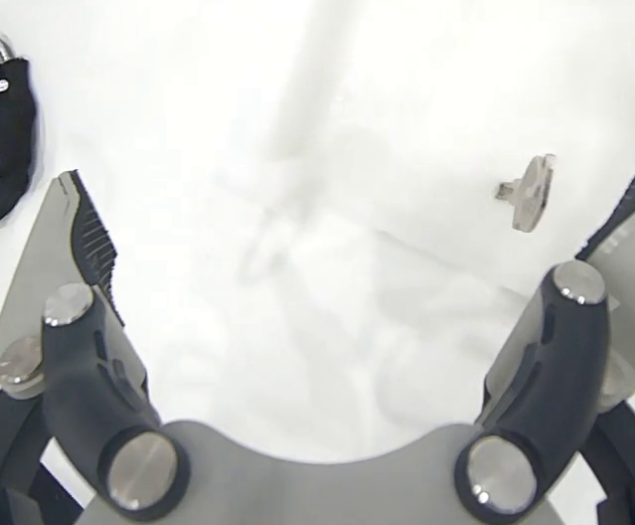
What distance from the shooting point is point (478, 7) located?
6.49 inches

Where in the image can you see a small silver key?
(530, 192)

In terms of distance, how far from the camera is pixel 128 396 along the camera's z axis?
0.266 ft

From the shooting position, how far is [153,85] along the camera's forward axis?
0.25 meters

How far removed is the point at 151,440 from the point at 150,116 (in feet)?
0.74

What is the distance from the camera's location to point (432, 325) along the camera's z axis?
235mm

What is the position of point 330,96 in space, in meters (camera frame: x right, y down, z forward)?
(0.004, -0.072, 0.201)

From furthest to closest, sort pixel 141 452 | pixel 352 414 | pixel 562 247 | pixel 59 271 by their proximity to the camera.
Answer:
pixel 352 414 → pixel 562 247 → pixel 59 271 → pixel 141 452

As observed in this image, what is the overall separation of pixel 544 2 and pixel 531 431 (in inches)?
6.12

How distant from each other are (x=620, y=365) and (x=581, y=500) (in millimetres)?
197

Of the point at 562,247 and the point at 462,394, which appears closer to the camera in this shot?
the point at 562,247

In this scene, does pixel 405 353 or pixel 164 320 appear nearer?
pixel 405 353

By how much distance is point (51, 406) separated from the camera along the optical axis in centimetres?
7.8

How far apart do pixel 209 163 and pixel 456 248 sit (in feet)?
0.44

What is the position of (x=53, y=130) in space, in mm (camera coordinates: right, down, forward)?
(-163, -79, 285)

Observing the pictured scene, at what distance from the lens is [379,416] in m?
0.27

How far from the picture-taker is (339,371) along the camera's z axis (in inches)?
10.44

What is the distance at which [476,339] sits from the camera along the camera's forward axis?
229mm
